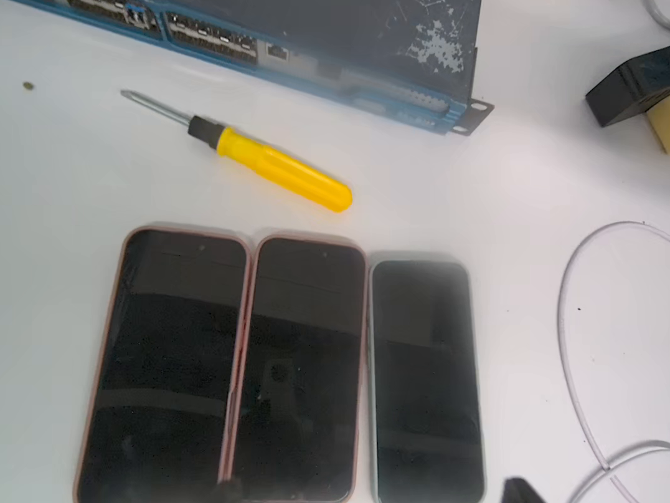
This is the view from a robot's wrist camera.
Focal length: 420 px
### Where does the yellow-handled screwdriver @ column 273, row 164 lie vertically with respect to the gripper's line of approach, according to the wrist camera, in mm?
15 mm up

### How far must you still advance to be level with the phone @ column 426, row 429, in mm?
Approximately 129 mm

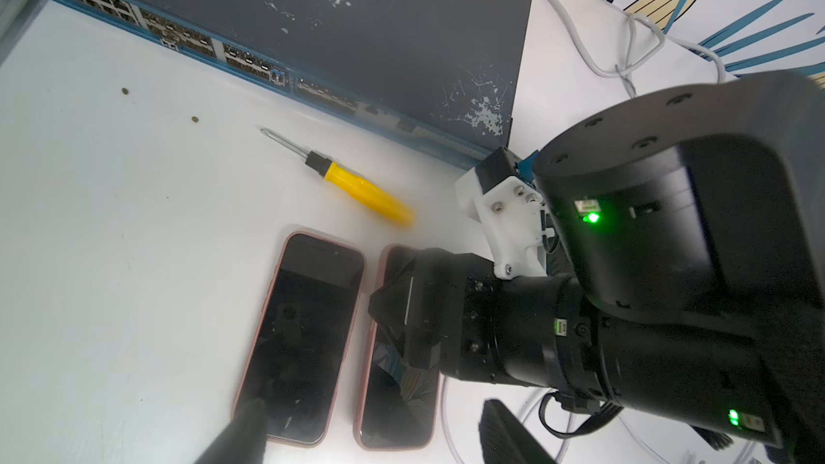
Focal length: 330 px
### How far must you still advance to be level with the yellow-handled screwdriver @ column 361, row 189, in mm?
Approximately 218 mm

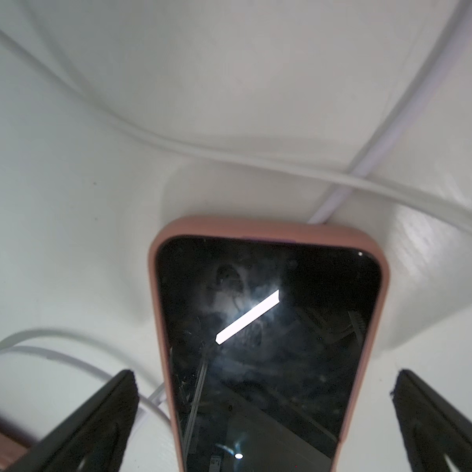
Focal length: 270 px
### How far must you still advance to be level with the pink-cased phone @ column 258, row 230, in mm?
Approximately 9 mm

